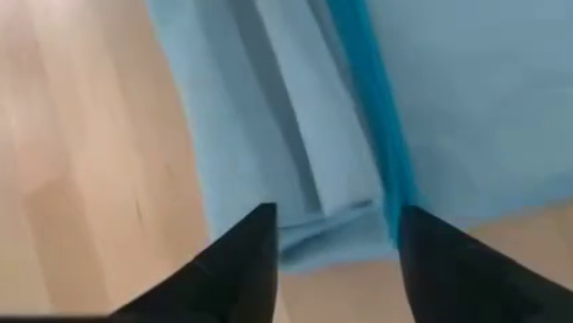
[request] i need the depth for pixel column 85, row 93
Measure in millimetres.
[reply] 212 mm.
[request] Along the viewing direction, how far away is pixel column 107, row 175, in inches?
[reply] Depth: 8.1 in.
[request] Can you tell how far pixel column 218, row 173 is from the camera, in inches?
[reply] I'd say 6.4 in.
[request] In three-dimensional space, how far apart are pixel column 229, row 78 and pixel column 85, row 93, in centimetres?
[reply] Roughly 9.2 cm in a straight line.
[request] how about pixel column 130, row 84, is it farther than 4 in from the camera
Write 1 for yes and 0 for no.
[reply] 1
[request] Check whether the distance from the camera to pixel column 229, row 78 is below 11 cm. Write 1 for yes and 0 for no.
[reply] 0
